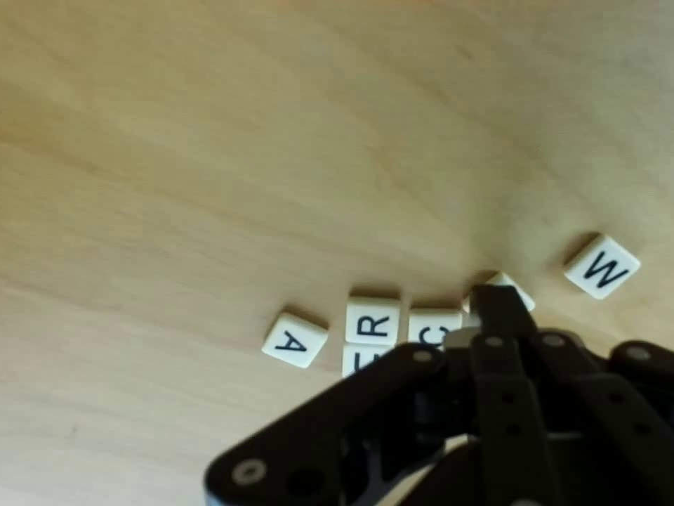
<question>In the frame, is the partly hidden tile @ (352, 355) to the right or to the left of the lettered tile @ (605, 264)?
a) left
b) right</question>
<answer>a) left</answer>
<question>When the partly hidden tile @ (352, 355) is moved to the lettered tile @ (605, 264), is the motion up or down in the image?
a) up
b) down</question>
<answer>a) up</answer>
